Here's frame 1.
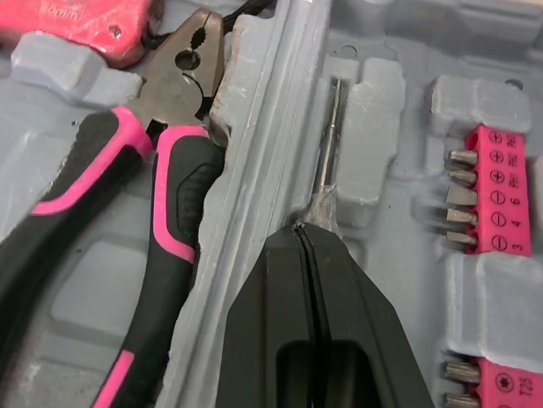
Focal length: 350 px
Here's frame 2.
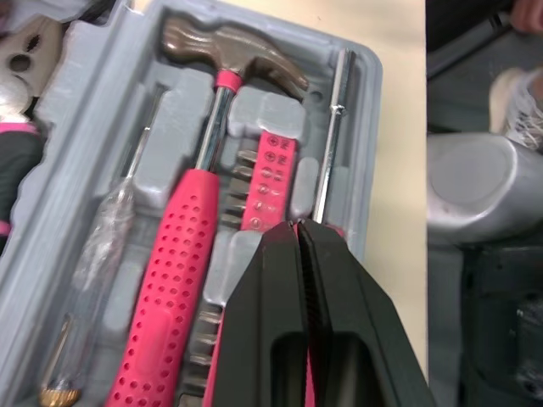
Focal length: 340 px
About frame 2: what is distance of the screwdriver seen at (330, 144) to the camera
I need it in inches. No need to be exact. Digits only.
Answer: 6
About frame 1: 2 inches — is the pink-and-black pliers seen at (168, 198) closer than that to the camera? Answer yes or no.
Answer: No
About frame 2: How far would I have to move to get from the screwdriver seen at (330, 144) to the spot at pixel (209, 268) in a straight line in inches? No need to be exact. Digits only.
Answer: 3
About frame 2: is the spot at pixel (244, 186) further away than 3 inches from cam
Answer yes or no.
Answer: Yes
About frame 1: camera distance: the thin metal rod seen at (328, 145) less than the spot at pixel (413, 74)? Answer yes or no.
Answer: Yes
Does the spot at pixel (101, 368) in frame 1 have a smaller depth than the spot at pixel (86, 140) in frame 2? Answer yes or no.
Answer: Yes
